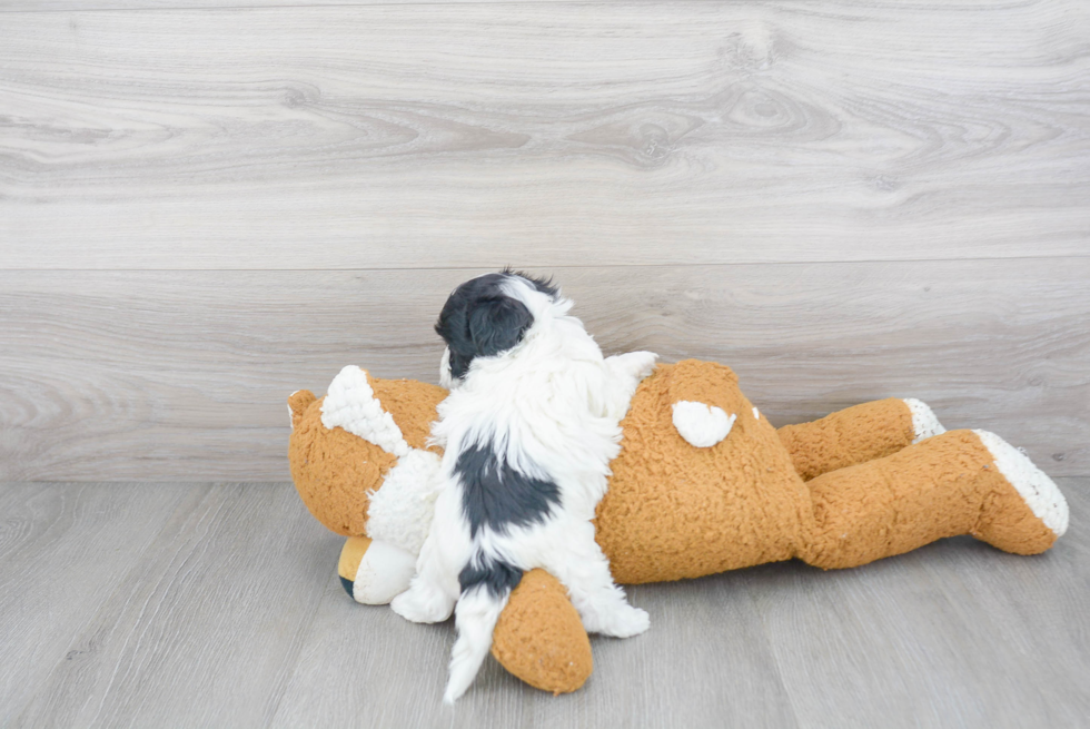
Between the brown teddy bear at x=672, y=493 and the black and white puppy at x=521, y=464, how far is it? Measure in cm. A rough figure will do. Leave out the unit.
Answer: 13
The spot at x=273, y=318 and the spot at x=363, y=575: which one is nearer to the camera?
Answer: spot at x=363, y=575
Quick check: how far is the spot at x=273, y=318 from the spot at x=363, y=575? Measure in cm. A rough figure will do. Leave out the unit.
Answer: 28
What's the additional depth of the spot at x=479, y=196 compared with the spot at x=571, y=364? Measure in cm. A rough figure will do. Leave out the unit.
Answer: 13
Could you estimate how far the black and white puppy is from the camera? Measure in cm. A rough figure will do. Leave out the unit.
Answer: 75
Camera-to-brown teddy bear range? Measure in cm. A rough figure will do. Leave out the unit.
Answer: 80
